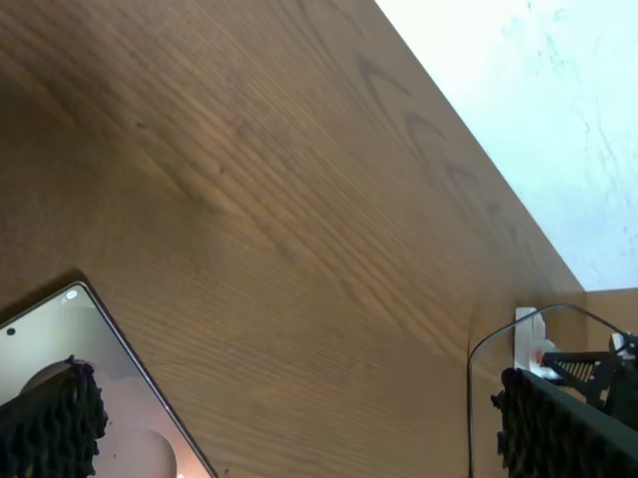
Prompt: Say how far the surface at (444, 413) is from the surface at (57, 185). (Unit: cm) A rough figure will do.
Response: 45 cm.

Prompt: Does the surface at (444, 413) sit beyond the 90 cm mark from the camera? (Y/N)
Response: N.

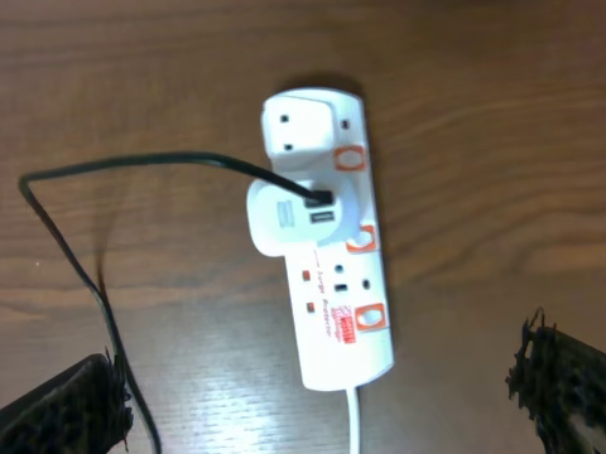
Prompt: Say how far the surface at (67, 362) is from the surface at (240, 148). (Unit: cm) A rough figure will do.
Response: 22 cm.

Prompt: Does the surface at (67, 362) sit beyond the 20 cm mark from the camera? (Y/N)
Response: Y.

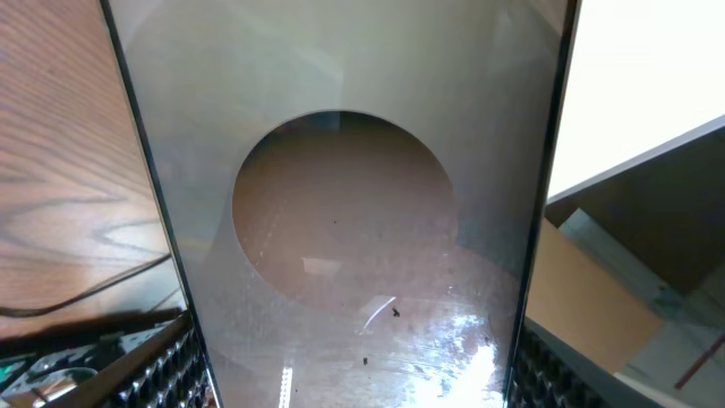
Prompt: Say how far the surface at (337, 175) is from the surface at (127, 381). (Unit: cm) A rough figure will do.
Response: 5 cm.

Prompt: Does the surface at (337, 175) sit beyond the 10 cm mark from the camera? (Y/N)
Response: N.

